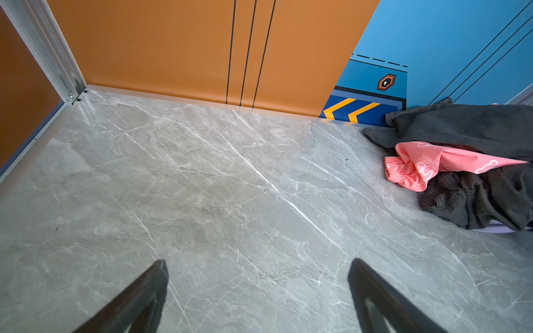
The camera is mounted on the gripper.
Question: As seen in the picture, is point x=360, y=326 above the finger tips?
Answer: No.

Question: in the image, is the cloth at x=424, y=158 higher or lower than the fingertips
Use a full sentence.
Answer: The cloth at x=424, y=158 is higher in the image.

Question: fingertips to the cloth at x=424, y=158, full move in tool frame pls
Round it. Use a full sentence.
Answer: It's 0.33 m to the right, 0.07 m down and 0.27 m forward.

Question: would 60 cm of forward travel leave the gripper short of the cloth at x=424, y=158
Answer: No

